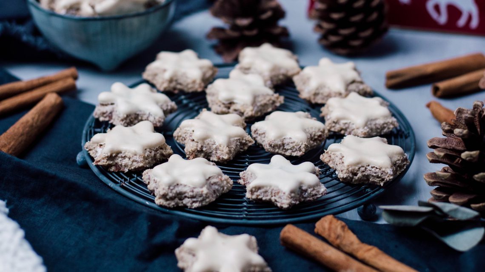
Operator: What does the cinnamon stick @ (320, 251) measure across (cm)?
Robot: Best guess: 1.1 cm.
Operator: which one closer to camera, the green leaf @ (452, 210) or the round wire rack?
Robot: The green leaf is closest.
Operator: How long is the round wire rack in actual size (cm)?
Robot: 20.5 cm end to end.
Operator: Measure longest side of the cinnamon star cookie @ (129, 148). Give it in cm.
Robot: I'd say 5.4 cm.
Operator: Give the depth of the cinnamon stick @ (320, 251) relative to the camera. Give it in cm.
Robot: The cinnamon stick @ (320, 251) sits about 40.4 cm away.
